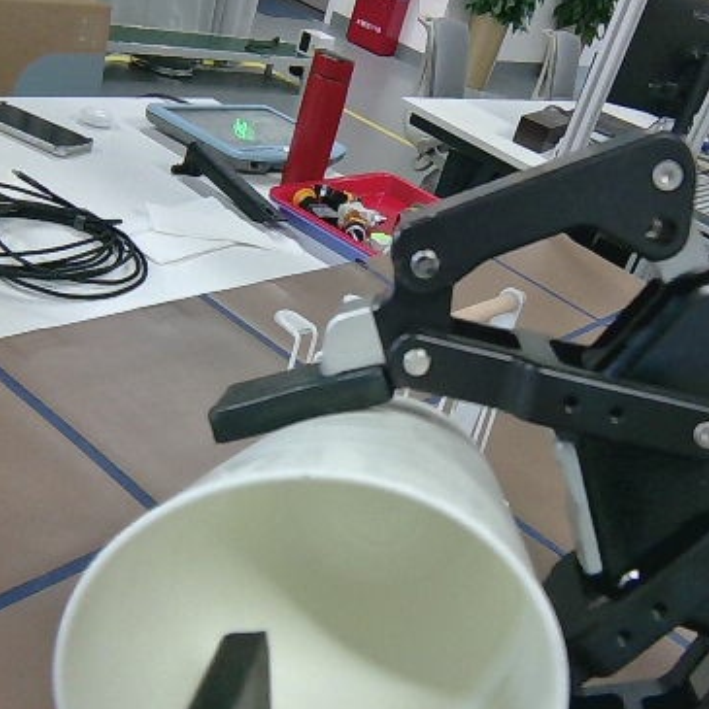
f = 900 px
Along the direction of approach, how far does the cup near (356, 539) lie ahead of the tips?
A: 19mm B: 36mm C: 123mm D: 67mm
D
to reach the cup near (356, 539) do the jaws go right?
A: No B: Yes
A
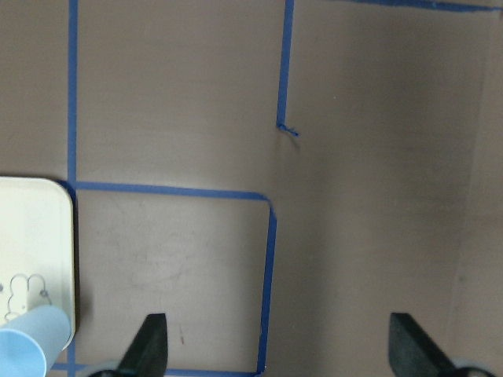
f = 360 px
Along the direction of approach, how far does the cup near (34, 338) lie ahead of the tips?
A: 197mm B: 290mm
A
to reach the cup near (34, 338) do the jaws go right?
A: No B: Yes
A
